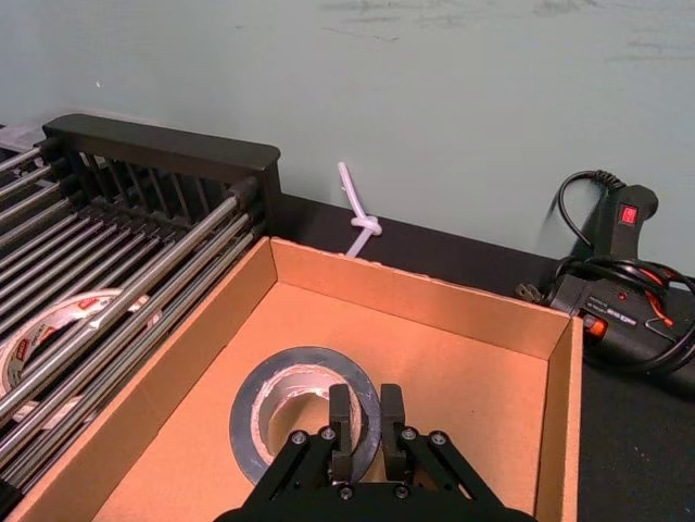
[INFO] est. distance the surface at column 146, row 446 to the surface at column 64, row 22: 423 mm
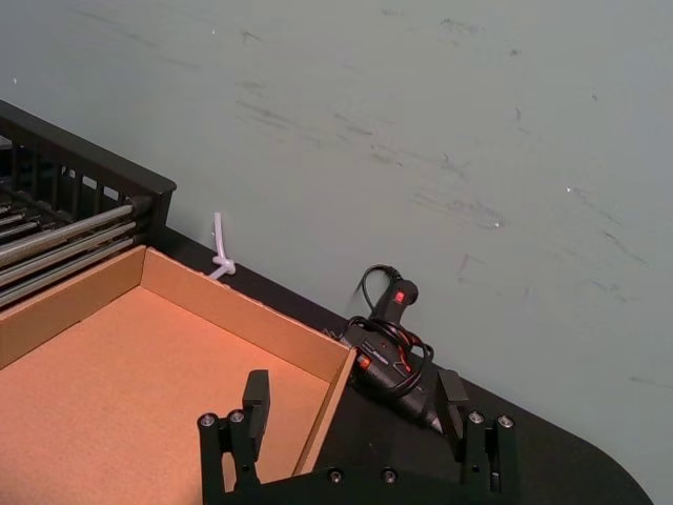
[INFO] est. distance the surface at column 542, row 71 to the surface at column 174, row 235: 385 mm
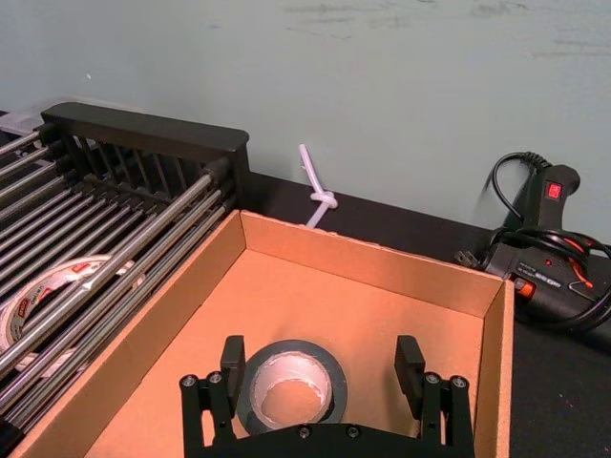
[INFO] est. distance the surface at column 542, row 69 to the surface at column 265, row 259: 236 mm
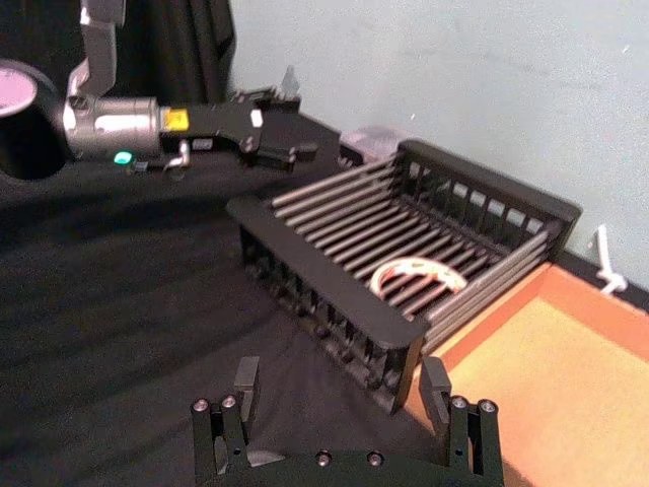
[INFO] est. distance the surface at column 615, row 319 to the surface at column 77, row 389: 452 mm
